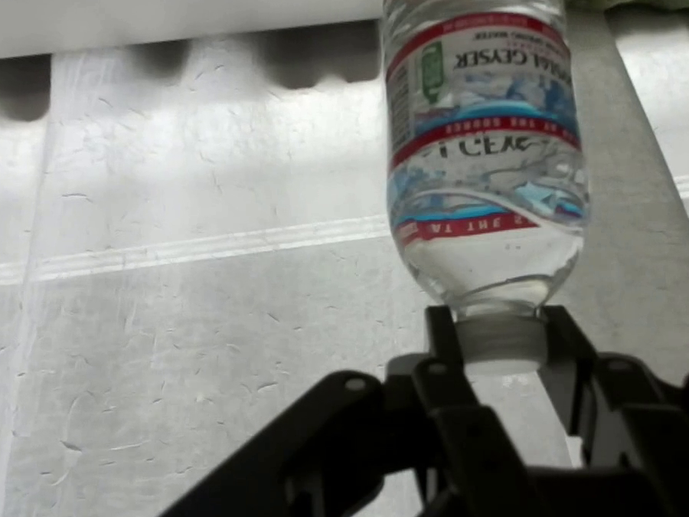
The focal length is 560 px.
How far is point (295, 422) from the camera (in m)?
0.105
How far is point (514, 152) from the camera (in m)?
0.155
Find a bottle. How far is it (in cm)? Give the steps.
Position in the image: (489, 199)
Opposite edges: (388, 185), (587, 180)
Apparent span = √((587 - 388)² + (185 - 180)²) = 199 px
True span ≈ 5.7 cm
Depth = focal length × true span / apparent span = 560 × 5.7 / 199 = 16.0 cm
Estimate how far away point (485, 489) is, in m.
0.081
